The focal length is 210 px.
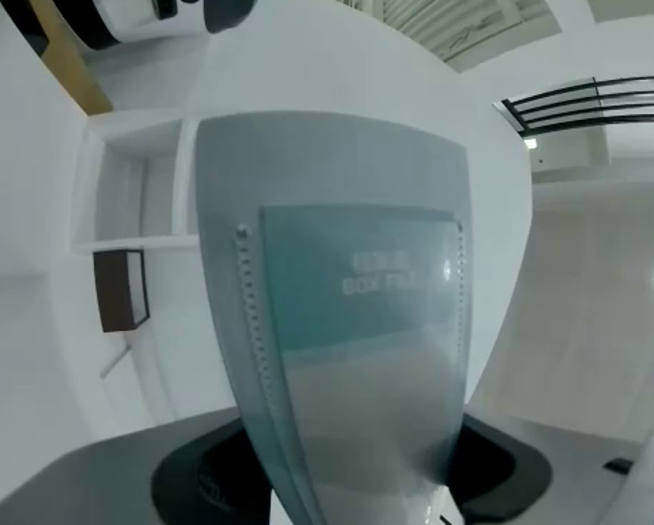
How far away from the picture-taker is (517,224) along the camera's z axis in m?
1.501

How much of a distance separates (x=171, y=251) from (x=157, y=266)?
0.187ft

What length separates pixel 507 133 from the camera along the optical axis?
134.4cm

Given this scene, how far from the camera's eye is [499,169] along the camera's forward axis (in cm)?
127.2

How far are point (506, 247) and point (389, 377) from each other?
1.986m

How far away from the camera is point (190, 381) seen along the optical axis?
1.929 ft

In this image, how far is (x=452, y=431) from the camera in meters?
0.059

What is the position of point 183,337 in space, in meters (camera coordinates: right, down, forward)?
(-0.446, 0.211, 0.580)

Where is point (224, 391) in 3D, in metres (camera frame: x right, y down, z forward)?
(-0.374, 0.434, 0.643)

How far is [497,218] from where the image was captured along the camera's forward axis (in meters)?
1.298

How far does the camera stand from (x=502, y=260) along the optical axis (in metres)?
1.400

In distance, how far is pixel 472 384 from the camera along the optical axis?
1.423 meters

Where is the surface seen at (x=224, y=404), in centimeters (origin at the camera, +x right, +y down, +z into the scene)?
(-38.7, 49.1, 64.4)

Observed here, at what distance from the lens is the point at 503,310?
5.026 ft

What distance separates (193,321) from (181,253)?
203 mm

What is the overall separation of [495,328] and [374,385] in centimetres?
210.9

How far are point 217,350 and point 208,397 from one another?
0.614ft
